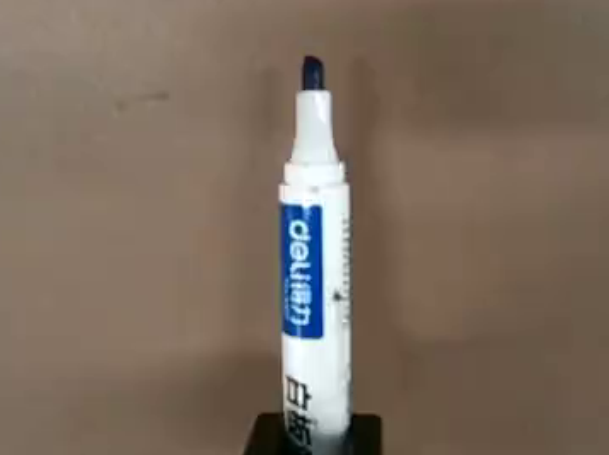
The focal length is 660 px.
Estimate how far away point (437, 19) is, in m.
0.152
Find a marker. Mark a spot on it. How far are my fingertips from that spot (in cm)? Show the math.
Where the fingertips would meet: at (320, 450), depth ≈ 15.6 cm
Marker: at (313, 191), depth ≈ 12.5 cm
Ahead = object depth - fingertip depth = 12.5 - 15.6 = -3.1 cm
Right of the fingertips ≈ 0.0 cm
Down from the fingertips ≈ -5.9 cm
Straight-line distance = √(ahead² + right² + down²) = √((-3.1)² + 0.0² + (-5.9)²) = 6.7 cm
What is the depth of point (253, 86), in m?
0.155
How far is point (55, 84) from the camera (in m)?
0.154
